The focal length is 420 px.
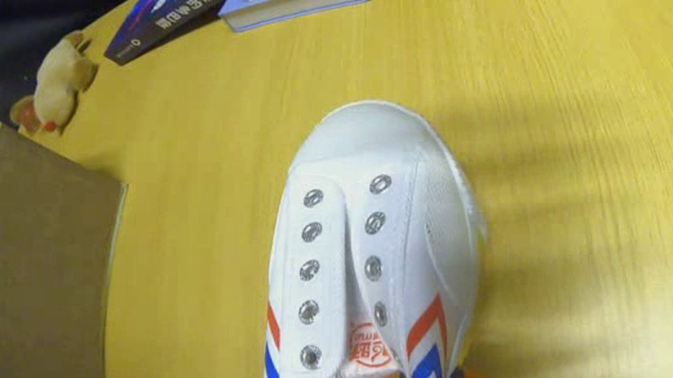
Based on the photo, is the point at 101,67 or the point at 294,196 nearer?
the point at 294,196

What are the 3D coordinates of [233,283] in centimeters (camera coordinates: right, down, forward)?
(-8.0, 7.9, 30.4)

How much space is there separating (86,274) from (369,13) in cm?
38.8

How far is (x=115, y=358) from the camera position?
342mm

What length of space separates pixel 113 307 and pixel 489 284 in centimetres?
35.1

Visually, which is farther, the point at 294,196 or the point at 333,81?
the point at 333,81

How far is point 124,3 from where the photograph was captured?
0.730 m

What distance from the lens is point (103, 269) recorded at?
375 mm

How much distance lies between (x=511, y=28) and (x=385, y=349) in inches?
11.20

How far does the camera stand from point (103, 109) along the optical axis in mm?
529

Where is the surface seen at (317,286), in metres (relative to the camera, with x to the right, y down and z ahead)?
(-0.008, 0.039, 0.148)

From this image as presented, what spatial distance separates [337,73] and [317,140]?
0.602 ft

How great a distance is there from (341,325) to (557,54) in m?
0.260

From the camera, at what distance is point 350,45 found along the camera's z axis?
35.4 centimetres

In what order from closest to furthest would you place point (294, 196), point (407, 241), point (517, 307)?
1. point (407, 241)
2. point (294, 196)
3. point (517, 307)

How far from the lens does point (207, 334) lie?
297 millimetres

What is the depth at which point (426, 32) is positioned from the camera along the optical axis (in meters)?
0.323

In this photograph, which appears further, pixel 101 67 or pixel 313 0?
pixel 101 67

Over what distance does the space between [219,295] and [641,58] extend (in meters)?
0.372

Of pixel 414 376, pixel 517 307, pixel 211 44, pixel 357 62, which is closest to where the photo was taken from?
pixel 414 376

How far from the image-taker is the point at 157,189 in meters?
0.392

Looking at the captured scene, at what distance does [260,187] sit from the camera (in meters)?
0.328

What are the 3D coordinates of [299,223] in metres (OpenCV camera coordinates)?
(-0.015, 0.015, 0.164)
